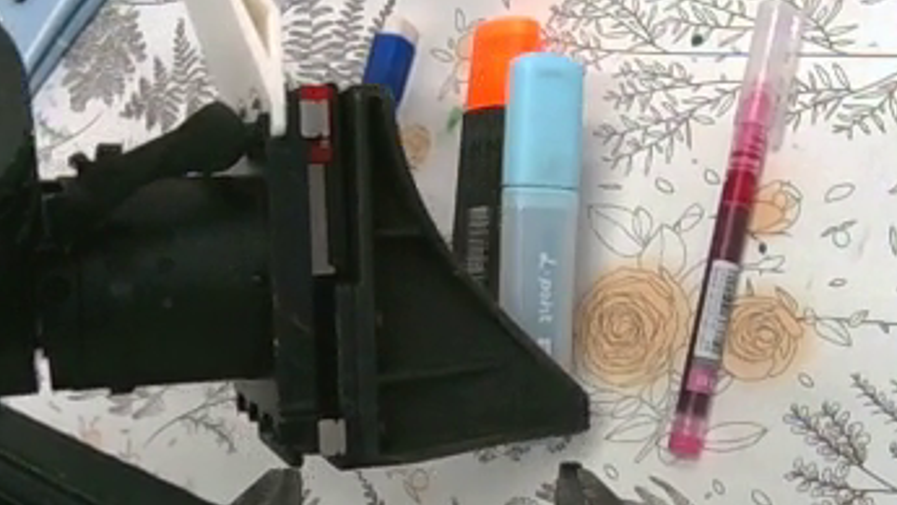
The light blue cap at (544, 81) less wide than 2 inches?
Yep
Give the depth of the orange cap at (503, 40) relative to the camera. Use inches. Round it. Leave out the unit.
14
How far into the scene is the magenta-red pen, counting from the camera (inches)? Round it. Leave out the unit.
12
